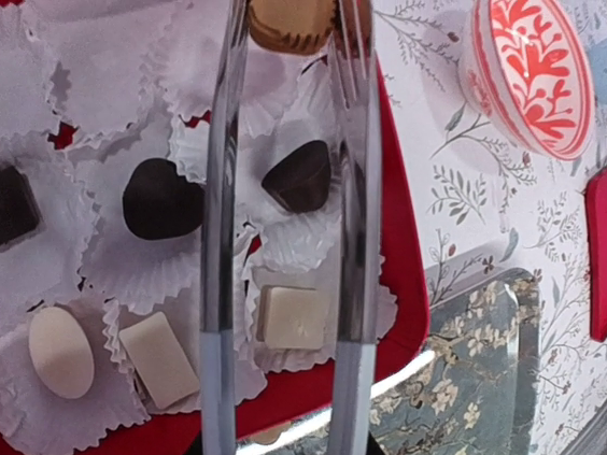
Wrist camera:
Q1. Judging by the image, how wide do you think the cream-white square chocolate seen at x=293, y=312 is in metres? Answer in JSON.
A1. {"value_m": 0.029}

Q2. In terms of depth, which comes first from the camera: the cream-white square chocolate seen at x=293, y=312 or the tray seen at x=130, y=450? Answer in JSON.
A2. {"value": "tray"}

